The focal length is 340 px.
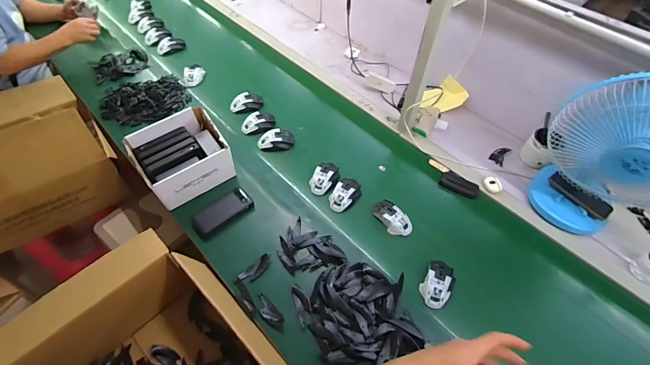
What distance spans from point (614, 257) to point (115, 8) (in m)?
2.271

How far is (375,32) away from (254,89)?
0.558 metres

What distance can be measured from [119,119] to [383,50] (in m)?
1.044

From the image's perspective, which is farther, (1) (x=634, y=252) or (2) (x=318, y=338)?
(1) (x=634, y=252)

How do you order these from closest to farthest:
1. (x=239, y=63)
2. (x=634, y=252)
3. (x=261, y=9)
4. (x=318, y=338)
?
(x=318, y=338) < (x=634, y=252) < (x=239, y=63) < (x=261, y=9)

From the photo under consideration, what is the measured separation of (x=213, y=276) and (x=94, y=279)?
0.316 m

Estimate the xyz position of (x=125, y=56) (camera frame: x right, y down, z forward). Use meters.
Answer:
(-0.788, -0.499, 1.327)

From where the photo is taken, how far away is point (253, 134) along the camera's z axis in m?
1.112

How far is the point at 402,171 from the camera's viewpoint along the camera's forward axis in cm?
103.4

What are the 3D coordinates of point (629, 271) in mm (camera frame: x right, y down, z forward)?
(799, 234, 881)

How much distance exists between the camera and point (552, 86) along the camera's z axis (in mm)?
974

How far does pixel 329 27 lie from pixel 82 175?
113.4cm

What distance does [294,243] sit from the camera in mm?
869

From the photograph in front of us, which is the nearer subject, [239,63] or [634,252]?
[634,252]

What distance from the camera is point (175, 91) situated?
1.215m

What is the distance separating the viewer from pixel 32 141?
0.952 metres

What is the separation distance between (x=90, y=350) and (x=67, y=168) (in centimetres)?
57.1

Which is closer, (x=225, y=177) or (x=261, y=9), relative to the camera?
(x=225, y=177)

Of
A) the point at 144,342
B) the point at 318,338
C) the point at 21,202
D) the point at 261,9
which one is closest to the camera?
the point at 318,338

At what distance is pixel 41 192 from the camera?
102.6 centimetres

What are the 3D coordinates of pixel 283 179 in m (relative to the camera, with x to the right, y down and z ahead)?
(-0.123, -0.010, 1.010)

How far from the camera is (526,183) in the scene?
1.008 meters

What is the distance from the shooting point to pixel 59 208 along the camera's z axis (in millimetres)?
1113
